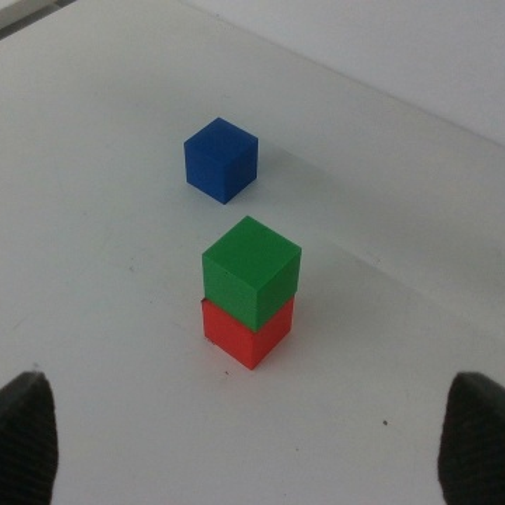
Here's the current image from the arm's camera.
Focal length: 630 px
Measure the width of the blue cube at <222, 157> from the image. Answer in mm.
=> ~77 mm
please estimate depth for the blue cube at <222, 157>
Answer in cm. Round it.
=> ~57 cm
